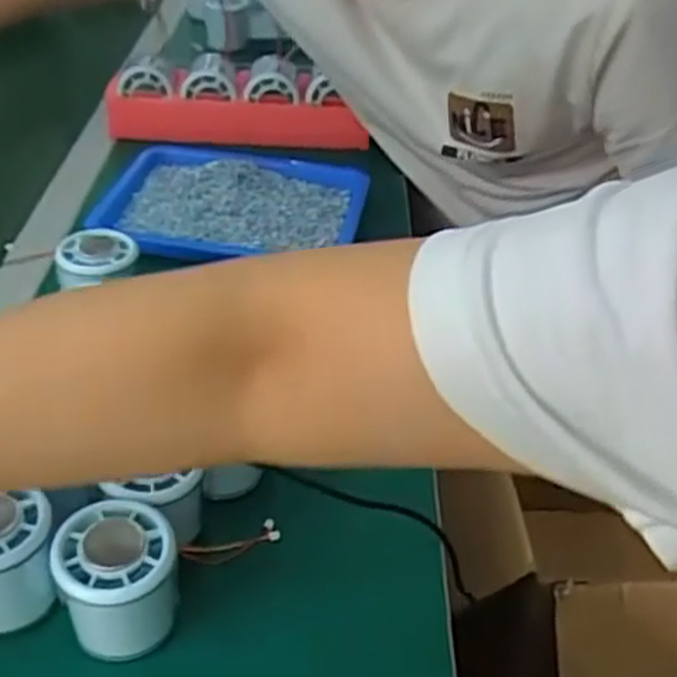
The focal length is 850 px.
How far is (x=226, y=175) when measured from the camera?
76.8 cm

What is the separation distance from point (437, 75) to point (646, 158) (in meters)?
0.167

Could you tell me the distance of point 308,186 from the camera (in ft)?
2.557

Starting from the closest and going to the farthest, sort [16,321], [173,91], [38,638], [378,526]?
[16,321], [38,638], [378,526], [173,91]

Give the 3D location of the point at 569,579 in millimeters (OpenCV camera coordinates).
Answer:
(151, 159, 568)

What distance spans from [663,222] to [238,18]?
957mm

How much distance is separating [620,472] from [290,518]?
225mm

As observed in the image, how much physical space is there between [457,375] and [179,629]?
9.14 inches

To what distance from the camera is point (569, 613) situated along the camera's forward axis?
22.02 inches

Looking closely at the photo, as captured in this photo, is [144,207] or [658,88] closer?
[658,88]

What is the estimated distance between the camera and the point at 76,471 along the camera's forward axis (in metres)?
0.324

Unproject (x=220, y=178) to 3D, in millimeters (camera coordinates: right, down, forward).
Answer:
(-107, -144, 764)

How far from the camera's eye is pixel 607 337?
24.6cm

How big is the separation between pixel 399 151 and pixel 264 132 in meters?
0.167

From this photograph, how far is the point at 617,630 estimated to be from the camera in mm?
561

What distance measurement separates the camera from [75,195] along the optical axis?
931 mm

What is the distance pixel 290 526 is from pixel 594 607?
0.748 feet

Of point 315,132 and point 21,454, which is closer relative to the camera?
point 21,454

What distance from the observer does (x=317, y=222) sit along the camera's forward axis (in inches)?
28.92

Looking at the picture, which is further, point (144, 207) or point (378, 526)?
point (144, 207)

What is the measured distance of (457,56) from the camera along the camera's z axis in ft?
2.133

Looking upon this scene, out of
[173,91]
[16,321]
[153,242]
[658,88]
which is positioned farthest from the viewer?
[173,91]

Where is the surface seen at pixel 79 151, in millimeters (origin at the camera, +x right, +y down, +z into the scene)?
(-278, -201, 902)
